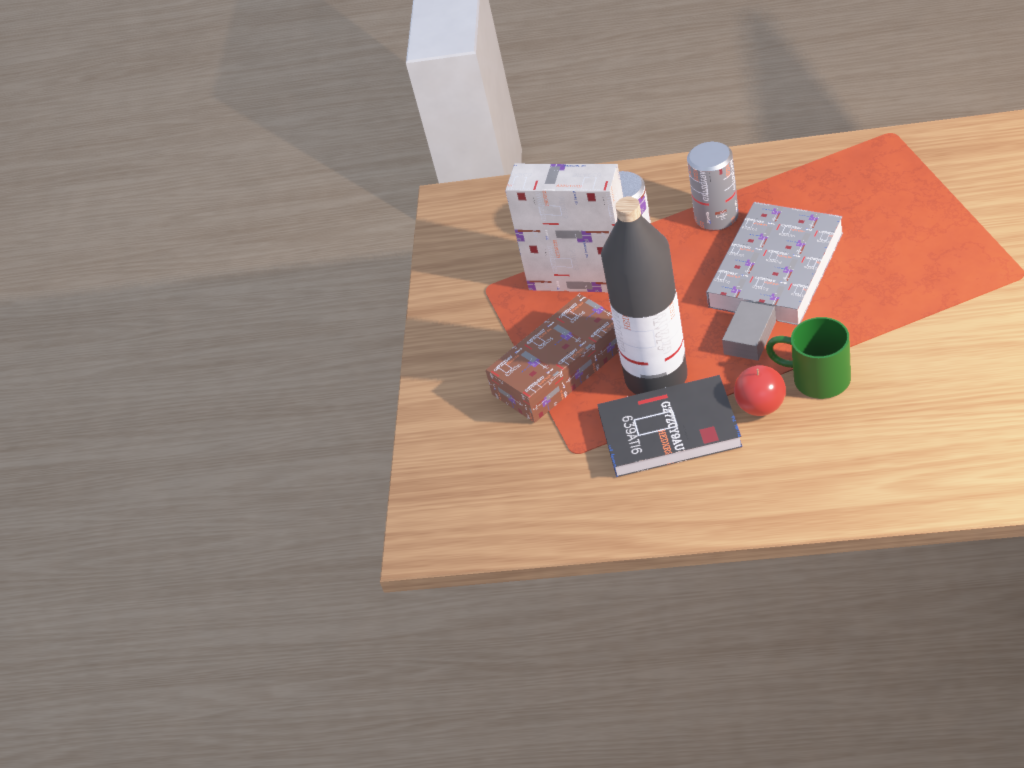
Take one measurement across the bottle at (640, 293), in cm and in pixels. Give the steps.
Actual size ≈ 8.5 cm
Edge pixels: (609, 299), (674, 287)
Size in pixels = √((674 - 609)² + (299 - 287)²) = 66 px
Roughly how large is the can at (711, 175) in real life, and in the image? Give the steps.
Actual size ≈ 13.2 cm
Edge pixels: (708, 142), (717, 229)
Size in pixels = √((717 - 708)² + (229 - 142)²) = 87 px
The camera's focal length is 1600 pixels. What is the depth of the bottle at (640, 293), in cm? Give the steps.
Depth = focal length × actual size / size in pixels = 1600 × 8.5 / 66 = 206.1 cm
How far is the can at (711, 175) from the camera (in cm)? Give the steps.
Depth = focal length × actual size / size in pixels = 1600 × 13.2 / 87 = 242.8 cm
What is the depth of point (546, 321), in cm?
224.6
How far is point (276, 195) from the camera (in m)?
4.060
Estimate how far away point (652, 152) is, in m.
3.907
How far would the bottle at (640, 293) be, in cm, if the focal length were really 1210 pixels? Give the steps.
Depth = focal length × actual size / size in pixels = 1210 × 8.5 / 66 = 155.8 cm
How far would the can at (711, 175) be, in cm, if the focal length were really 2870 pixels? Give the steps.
Depth = focal length × actual size / size in pixels = 2870 × 13.2 / 87 = 435.4 cm
